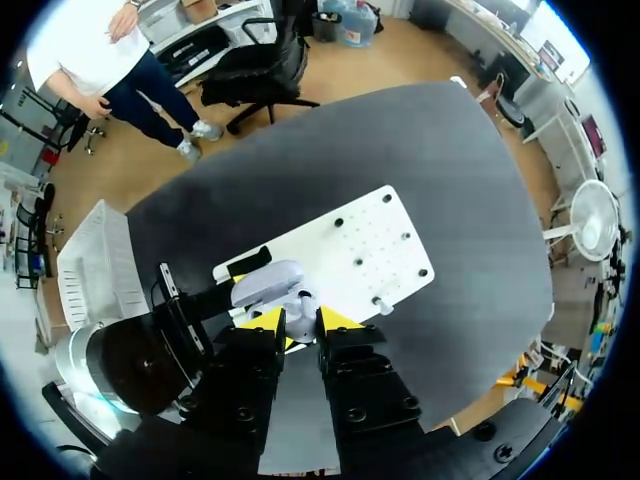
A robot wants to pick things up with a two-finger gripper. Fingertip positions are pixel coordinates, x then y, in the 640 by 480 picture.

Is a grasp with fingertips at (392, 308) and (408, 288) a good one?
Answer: No

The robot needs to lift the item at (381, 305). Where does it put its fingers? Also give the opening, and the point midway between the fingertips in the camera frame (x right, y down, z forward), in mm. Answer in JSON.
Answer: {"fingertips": [[371, 315], [387, 294]], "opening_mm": 36, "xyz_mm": [97, 98, 266]}

